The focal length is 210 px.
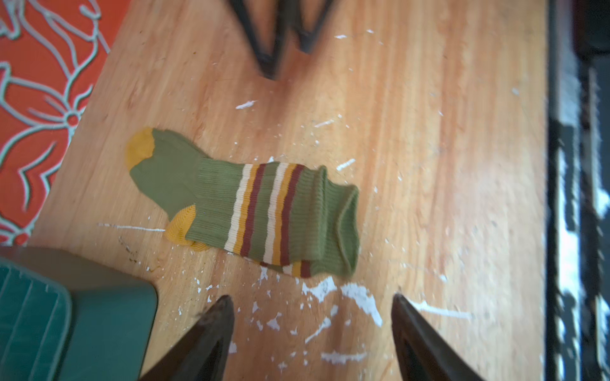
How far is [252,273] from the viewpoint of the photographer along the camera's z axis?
21.9 cm

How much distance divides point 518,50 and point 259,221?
272 mm

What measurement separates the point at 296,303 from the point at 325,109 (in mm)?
185

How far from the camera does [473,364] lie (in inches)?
5.67

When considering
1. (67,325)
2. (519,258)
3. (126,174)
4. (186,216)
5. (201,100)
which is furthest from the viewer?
(126,174)

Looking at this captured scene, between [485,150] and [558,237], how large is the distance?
72 mm

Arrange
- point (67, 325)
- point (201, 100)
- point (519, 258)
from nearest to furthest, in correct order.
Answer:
point (519, 258) < point (67, 325) < point (201, 100)

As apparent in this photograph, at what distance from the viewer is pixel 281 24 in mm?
130

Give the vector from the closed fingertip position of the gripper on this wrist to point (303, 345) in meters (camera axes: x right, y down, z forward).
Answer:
(-0.004, 0.080, 0.091)

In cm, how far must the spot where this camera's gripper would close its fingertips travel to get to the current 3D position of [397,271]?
10.8

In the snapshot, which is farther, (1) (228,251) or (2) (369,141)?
(1) (228,251)

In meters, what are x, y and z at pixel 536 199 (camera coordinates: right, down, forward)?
(0.163, 0.010, 0.153)

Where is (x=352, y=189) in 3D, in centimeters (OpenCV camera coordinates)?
(3.9, 0.4, 19.1)

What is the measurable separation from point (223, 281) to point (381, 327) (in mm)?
161

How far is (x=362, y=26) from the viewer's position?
0.795ft

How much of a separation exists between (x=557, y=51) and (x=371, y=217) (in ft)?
0.634

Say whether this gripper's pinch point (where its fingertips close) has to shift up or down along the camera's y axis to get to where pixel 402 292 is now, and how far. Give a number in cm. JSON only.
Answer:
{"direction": "down", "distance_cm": 2.9}

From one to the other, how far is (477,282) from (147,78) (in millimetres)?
528

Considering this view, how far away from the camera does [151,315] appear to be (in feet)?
0.789

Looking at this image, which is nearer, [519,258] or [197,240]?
[519,258]

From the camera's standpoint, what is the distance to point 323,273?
0.634ft

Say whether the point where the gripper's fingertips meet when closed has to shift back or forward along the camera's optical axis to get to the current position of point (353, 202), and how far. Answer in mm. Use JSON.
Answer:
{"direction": "forward", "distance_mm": 95}

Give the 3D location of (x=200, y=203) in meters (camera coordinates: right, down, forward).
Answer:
(-0.130, 0.022, 0.257)

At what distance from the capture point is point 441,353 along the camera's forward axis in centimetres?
6.4

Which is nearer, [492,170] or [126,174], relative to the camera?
[492,170]

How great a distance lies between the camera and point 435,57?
204mm

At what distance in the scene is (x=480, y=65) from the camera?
7.39 inches
